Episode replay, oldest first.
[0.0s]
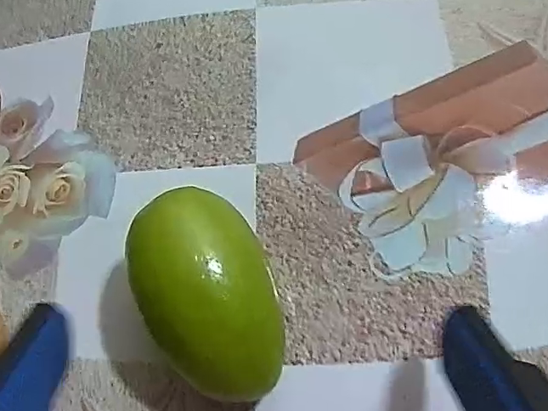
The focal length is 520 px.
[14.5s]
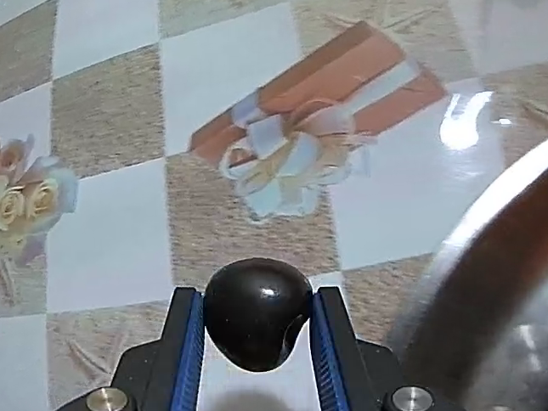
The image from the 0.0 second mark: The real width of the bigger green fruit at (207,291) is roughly 33mm.
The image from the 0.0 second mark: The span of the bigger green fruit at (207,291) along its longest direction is 56mm.
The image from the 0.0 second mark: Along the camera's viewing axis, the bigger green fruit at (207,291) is 117mm out.
